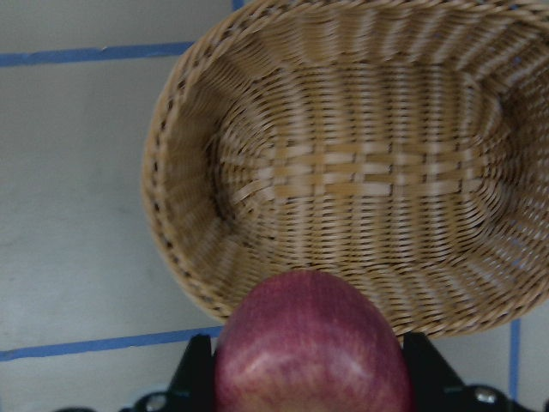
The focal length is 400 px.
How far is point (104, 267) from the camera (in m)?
0.332
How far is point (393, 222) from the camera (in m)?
0.343
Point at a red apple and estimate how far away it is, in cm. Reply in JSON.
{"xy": [305, 345], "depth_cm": 12.3}
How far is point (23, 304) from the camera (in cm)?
33.0
